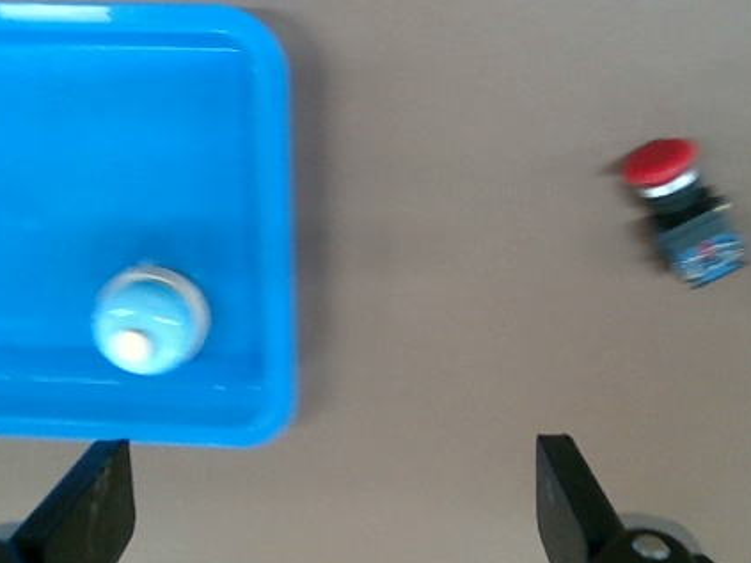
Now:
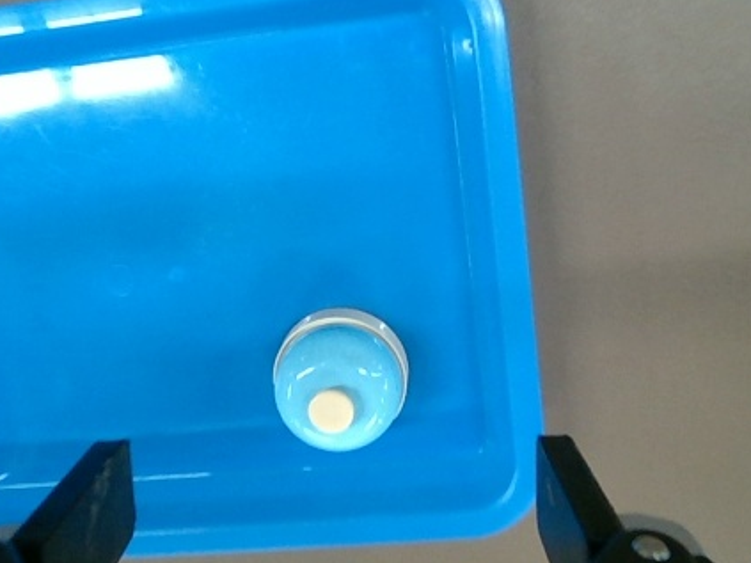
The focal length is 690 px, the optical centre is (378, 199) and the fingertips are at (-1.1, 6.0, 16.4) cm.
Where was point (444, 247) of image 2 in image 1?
[238, 230]
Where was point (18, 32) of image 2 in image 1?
out of view
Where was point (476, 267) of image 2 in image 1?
[259, 248]
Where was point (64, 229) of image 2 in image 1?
out of view
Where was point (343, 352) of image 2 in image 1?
[148, 303]
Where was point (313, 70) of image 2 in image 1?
[146, 84]
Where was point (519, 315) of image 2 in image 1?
[280, 290]
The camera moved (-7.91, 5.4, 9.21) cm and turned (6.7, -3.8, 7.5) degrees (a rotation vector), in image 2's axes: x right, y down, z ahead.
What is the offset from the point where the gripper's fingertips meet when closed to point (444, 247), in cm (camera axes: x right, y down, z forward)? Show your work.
Match in image 1: (238, 230)
Lens distortion: small
With the camera's turn undone = (238, 230) rotated by (-6.7, 3.8, -7.5) degrees = (294, 326)
Shift in x = 294 - 444 = -150 px
Pixels from centre = 294 - 378 = -84 px
Depth = (focal length * move right - pixels from centre * move ahead) / shift = (690 * (-7.91) - (-84) * 9.21) / (-150) = (-5457.9 - (-773.64)) / (-150) = -4684.26 / (-150) = 31.2 cm
Right of the camera = (x - centre x) * depth / focal length = (444 - 378) * 31.2 / 690 = 3.0 cm
Down from the camera = (y - centre y) * depth / focal length = (247 - 199) * 31.2 / 690 = 2.2 cm
Offset = (right, down, depth) - fingertips = (3.0, 2.2, 31.2) - (-1.1, 6.0, 16.4) = (4.1, -3.8, 14.8) cm
Would the fingertips close on that exact spot? no
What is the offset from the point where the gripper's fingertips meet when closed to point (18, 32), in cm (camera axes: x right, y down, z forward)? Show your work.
Match in image 1: out of view, so can't triangulate
Estimated depth ≈ 28.9 cm
Right of the camera ≈ -15.3 cm
Down from the camera ≈ -7.1 cm
Offset = (right, down, depth) - fingertips = (-15.3, -7.1, 28.9) - (-1.1, 6.0, 16.4) = (-14.2, -13.1, 12.5) cm
Would the fingertips close on that exact spot? no
